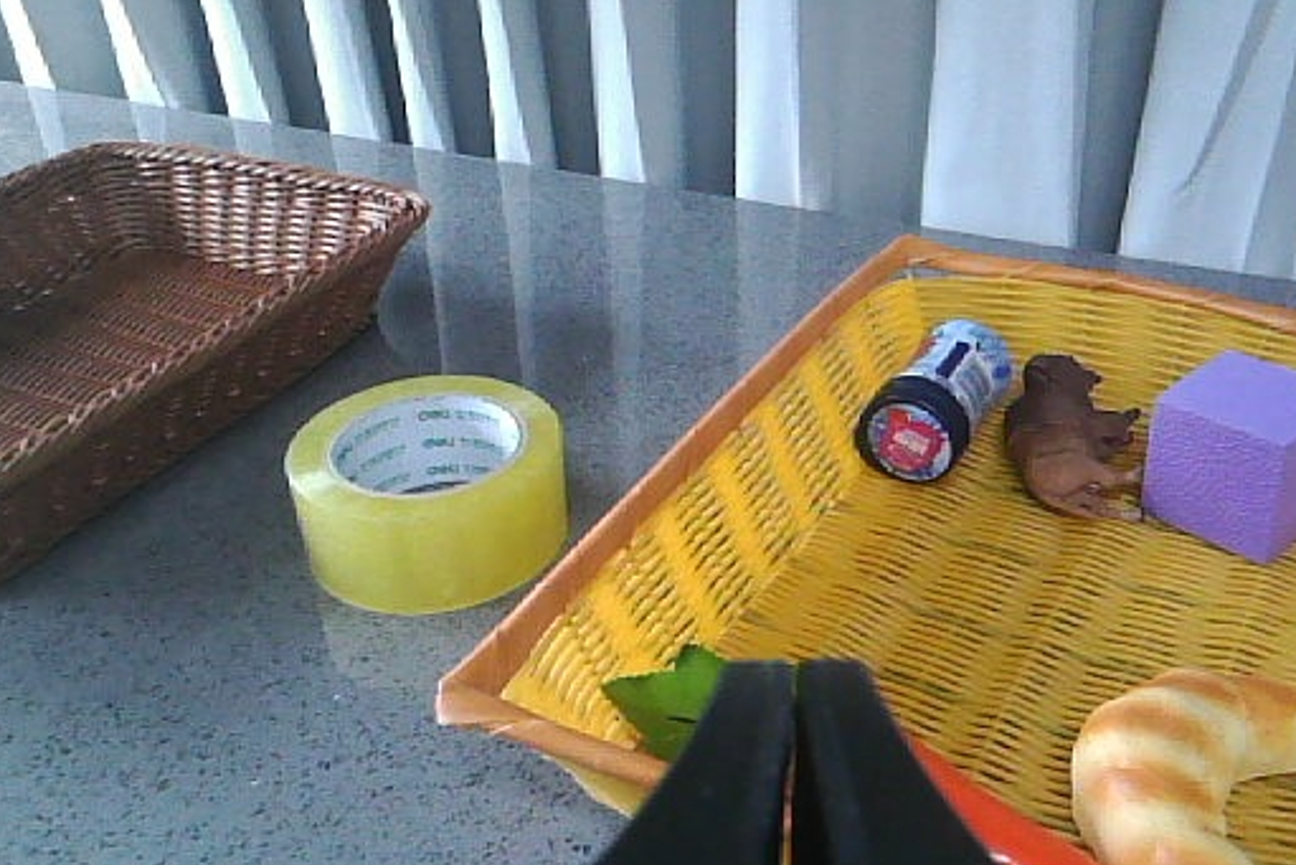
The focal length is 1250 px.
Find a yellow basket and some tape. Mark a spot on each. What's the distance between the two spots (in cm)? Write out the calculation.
Yellow basket: at (762, 546), depth ~ 51.5 cm
Tape: at (480, 495), depth ~ 50.8 cm
Gap in the image plane ~ 11.6 cm
Depth gap = 51.5 - 50.8 = 0.7 cm
Distance = sqrt(gap in the image plane**2 + depth gap**2) = sqrt(11.6**2 + 0.7**2) = 11.6 cm
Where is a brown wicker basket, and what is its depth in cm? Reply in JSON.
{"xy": [171, 280], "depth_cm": 73.6}
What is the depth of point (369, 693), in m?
0.476
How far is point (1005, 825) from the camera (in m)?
0.378
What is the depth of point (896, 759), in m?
0.090
